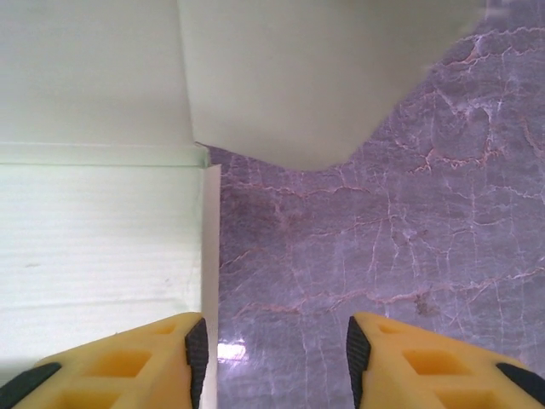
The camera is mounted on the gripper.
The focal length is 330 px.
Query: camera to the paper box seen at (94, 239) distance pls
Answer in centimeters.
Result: 13.6 cm
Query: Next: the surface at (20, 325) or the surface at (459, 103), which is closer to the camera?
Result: the surface at (20, 325)
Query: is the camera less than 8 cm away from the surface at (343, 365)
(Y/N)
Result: N
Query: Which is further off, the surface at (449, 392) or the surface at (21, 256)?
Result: the surface at (21, 256)
